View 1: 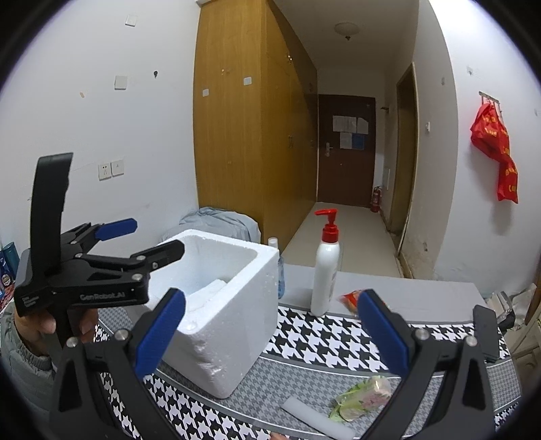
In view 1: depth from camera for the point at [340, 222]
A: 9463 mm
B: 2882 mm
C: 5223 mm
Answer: B
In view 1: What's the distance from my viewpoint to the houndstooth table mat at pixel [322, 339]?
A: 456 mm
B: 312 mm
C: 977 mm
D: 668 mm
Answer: B
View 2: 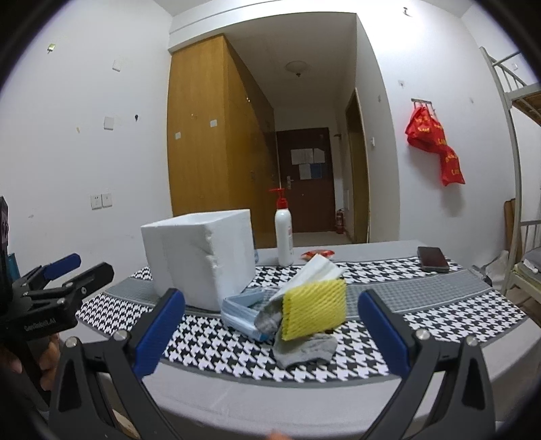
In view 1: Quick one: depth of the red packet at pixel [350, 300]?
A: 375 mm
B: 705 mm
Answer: A
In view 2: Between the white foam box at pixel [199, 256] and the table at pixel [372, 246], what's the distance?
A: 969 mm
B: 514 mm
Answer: B
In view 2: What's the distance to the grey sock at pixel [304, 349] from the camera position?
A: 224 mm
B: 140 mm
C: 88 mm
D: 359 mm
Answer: A
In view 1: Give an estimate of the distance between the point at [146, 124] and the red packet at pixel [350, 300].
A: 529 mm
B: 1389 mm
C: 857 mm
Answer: B
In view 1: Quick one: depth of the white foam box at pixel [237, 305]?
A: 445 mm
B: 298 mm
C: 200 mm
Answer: C
